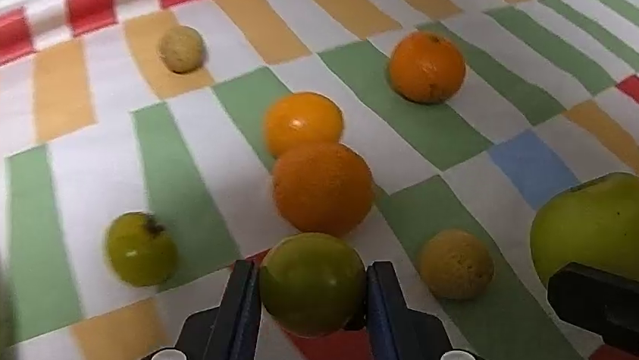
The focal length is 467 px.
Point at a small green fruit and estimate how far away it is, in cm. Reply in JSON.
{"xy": [311, 282], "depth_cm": 11.6}
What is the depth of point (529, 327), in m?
0.16
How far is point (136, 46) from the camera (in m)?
0.29
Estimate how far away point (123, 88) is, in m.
0.26
